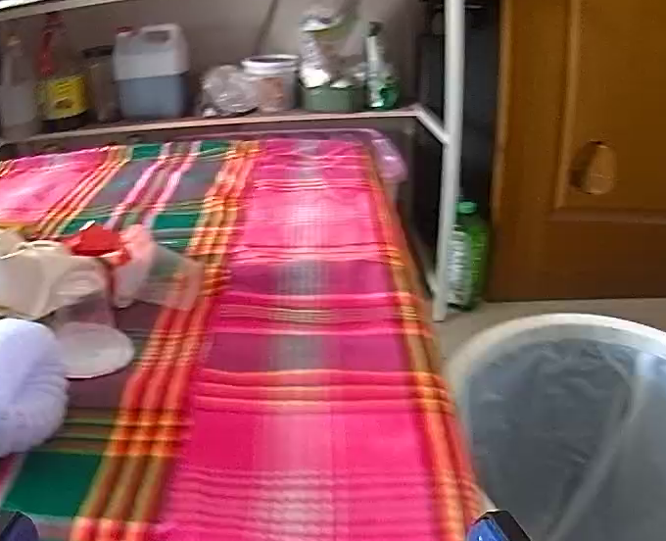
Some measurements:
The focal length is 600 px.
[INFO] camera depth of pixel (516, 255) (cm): 130.5
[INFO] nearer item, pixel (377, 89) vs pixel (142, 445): pixel (142, 445)
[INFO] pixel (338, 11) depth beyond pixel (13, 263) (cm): 91.5
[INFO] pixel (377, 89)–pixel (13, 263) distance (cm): 117.1
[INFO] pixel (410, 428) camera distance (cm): 24.0
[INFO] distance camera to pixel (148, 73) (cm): 125.7
